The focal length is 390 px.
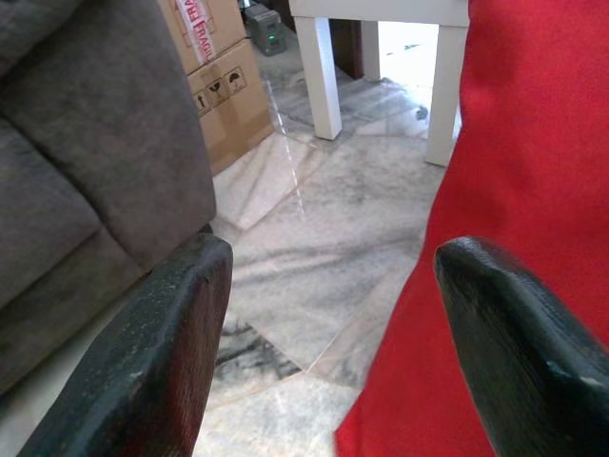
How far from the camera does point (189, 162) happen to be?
0.625 m

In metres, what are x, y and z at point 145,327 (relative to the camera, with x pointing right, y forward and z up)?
(-0.026, 0.061, -0.016)

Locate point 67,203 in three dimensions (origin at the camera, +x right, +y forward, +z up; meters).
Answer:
(-0.312, 0.494, 0.033)

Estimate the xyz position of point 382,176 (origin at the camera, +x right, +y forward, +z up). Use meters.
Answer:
(0.159, 0.836, 0.113)

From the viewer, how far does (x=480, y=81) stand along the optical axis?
29.6 centimetres

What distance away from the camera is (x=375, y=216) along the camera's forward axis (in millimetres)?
770

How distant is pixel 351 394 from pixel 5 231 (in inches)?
19.50

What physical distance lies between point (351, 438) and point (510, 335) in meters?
0.479

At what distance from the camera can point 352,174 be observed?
33.74 inches

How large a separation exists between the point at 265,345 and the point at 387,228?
1.034 feet

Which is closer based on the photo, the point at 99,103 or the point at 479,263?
the point at 479,263

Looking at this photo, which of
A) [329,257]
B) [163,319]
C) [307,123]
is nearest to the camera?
[163,319]

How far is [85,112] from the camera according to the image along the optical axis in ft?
1.571

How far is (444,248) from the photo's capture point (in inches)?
3.91

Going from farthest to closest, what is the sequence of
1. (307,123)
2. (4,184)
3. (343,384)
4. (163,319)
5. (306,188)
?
(307,123), (306,188), (343,384), (4,184), (163,319)

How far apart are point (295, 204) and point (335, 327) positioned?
29.9 cm

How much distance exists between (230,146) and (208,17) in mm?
276

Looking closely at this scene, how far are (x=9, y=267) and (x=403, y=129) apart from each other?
0.798 meters

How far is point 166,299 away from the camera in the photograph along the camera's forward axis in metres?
0.066

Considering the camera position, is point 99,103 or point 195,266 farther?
point 99,103

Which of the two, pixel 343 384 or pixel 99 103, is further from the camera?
pixel 343 384

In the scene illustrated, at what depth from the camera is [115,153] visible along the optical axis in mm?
529

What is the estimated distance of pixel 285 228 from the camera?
791 mm
